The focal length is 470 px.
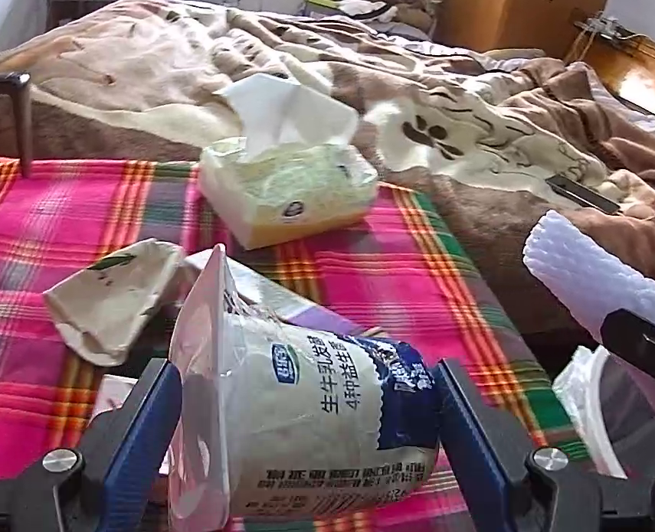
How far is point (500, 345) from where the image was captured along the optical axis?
0.337 m

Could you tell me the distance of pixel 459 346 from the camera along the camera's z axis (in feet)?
1.082

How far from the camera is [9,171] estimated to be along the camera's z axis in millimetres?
383

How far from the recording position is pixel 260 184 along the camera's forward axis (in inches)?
14.14

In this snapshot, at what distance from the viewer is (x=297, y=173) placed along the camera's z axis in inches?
14.70

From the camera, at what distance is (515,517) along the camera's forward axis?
69mm

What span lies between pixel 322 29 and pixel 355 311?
1319 millimetres

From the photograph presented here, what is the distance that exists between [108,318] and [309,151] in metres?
0.212

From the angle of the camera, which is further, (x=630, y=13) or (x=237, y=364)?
(x=630, y=13)

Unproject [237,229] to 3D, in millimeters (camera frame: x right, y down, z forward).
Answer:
(-71, -28, 364)

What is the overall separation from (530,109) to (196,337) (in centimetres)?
117.6

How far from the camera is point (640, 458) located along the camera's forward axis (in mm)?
409

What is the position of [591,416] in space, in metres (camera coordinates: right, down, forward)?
(0.191, 0.110, 0.292)

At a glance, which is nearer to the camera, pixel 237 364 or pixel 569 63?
pixel 237 364

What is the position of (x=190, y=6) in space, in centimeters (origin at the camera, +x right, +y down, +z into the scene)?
(-47.4, -90.5, 142.1)

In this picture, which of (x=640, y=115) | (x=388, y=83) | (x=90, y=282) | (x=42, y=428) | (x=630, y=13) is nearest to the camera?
(x=42, y=428)

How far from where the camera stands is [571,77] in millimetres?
1352

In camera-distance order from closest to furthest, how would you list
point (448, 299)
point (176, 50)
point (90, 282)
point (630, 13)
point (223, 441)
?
point (223, 441) < point (90, 282) < point (448, 299) < point (176, 50) < point (630, 13)

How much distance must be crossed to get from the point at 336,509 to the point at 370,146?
651mm

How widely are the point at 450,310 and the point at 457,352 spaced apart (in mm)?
42

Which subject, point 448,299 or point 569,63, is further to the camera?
point 569,63

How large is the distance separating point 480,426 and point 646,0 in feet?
7.533

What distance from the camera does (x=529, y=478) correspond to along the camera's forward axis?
0.245 ft
